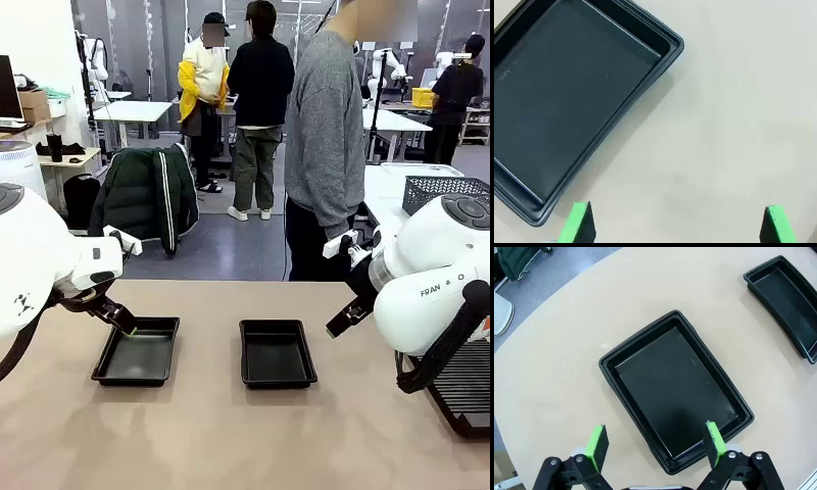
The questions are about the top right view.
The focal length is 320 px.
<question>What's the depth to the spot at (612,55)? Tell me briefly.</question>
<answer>I'd estimate 27.4 cm.</answer>
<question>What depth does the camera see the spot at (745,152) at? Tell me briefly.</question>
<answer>About 27.4 cm.</answer>
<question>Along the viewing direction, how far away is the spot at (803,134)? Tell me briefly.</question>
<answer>Approximately 28.3 cm.</answer>
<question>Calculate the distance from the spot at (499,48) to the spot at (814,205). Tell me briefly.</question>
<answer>It's about 32.8 cm.</answer>
